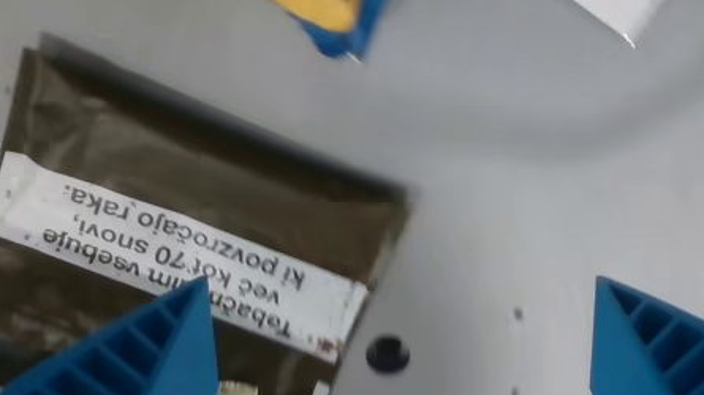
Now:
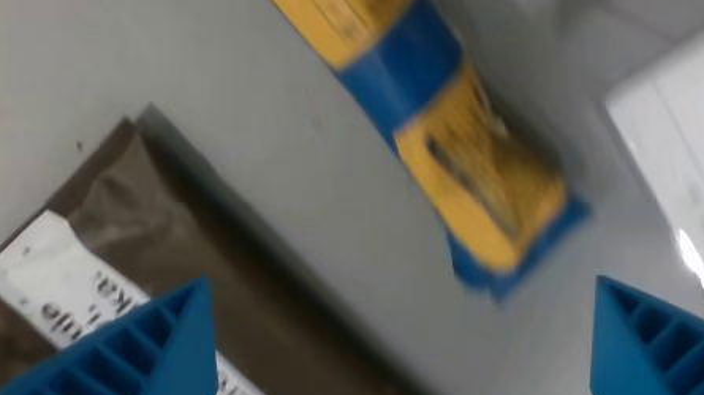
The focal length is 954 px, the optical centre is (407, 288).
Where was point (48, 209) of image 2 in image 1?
[6, 151]
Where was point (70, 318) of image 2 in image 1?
[66, 236]
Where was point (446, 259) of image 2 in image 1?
[325, 55]
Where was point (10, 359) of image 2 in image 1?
[37, 287]
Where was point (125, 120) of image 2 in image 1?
[26, 51]
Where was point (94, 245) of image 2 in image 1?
[51, 165]
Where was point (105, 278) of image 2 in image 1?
[73, 190]
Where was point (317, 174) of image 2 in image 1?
[189, 30]
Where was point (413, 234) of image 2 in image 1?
[288, 46]
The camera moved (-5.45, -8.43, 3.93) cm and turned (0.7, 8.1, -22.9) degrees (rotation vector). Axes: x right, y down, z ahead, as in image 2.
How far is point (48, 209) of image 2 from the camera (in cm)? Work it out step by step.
Same point in image 1: (6, 151)
Lens distortion: small
With the camera's turn undone = (6, 151) rotated by (-0.7, -8.1, 22.9) degrees = (-68, -29)
Parallax in y = -29 - 209 = -238 px
Pixels from centre = -29 - 288 = -317 px
Depth = (focal length * move down - pixels from centre * move ahead) / parallax = (954 * (-8.43) - (-317) * 3.93) / (-238) = (-8042.22 - (-1245.81)) / (-238) = -6796.41 / (-238) = 28.6 cm
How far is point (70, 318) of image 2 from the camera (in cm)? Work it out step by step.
Same point in image 1: (66, 236)
Lens distortion: small
With the camera's turn undone = (66, 236) rotated by (-0.7, -8.1, 22.9) degrees = (-42, 81)
Parallax in y = 81 - 318 = -237 px
Pixels from centre = 81 - 288 = -207 px
Depth = (focal length * move down - pixels from centre * move ahead) / parallax = (954 * (-8.43) - (-207) * 3.93) / (-237) = (-8042.22 - (-813.51)) / (-237) = -7228.71 / (-237) = 30.5 cm
